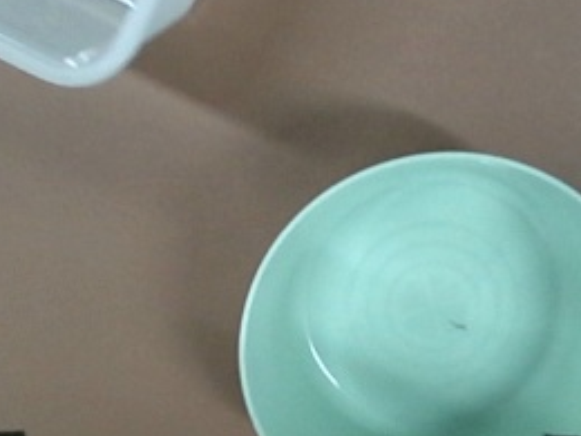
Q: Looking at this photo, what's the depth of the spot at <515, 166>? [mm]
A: 258 mm
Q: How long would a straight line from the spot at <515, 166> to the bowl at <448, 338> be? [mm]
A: 67 mm
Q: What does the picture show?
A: A pale green bowl sits on a brown surface, with part of a translucent plastic container in the top left corner.
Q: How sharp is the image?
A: Slightly blurry and grainy
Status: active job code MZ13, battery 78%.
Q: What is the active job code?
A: The active job code is MZ13.
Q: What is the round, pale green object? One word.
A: Bowl
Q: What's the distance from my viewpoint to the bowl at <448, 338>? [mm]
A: 291 mm
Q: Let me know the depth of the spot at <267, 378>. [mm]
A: 270 mm
